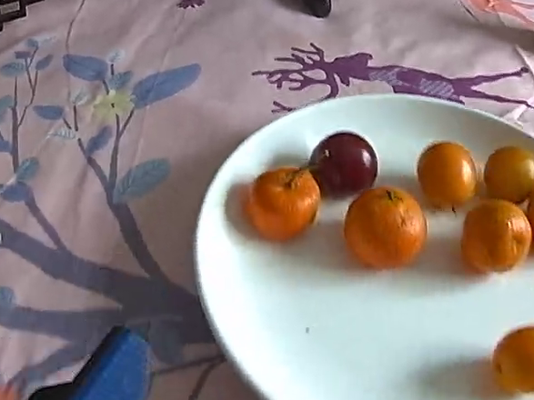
**Question:** Would a 3 inches gap between the fingers be too small for the bigger mandarin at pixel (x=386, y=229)? (Y/N)
**Answer:** N

**Question:** Must the bigger mandarin go left or right to be in the horizontal centre of the picture?
**Answer:** Left

